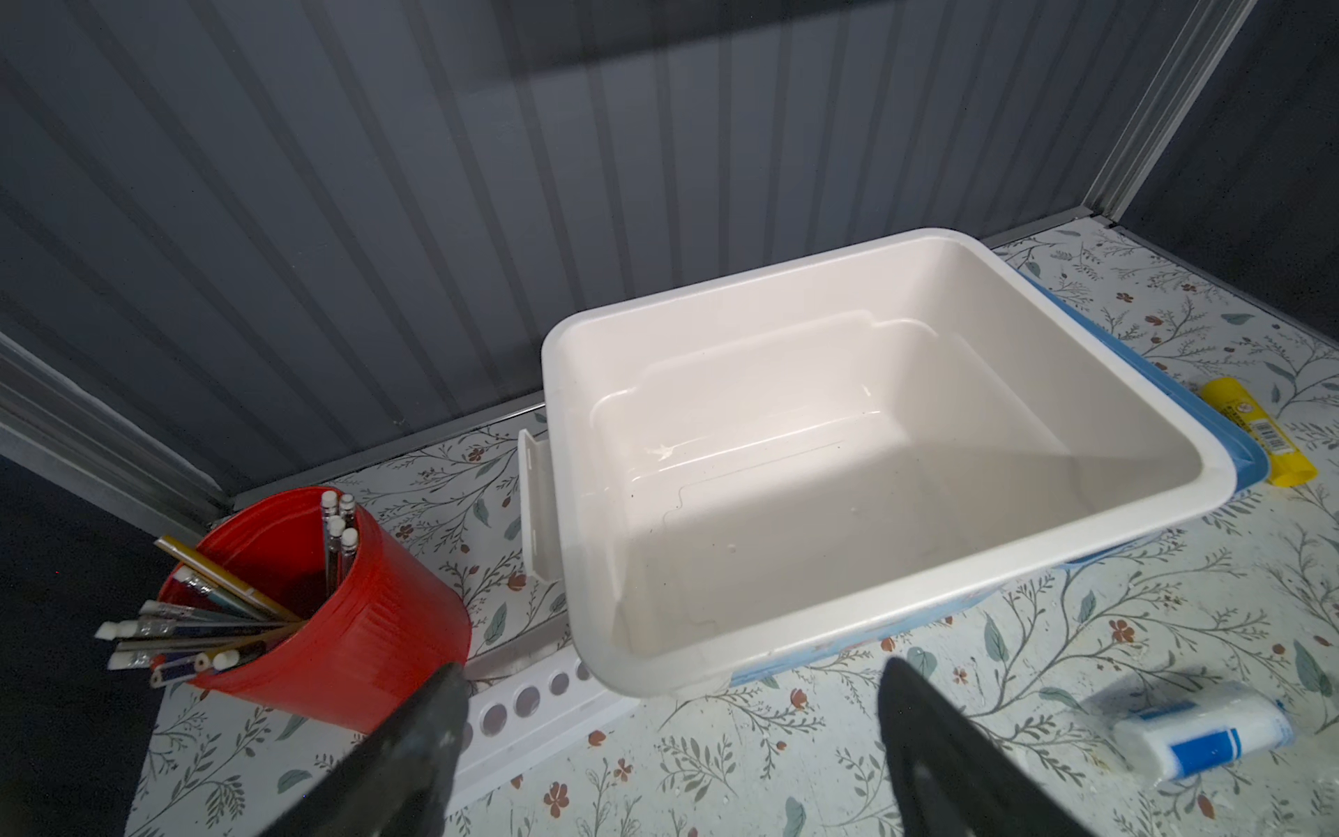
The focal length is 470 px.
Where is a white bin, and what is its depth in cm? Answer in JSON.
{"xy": [848, 434], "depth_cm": 45.6}
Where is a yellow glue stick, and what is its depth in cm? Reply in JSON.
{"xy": [1224, 393], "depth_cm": 42.8}
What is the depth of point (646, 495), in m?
0.436
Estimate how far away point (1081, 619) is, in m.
0.347
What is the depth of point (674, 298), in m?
0.341
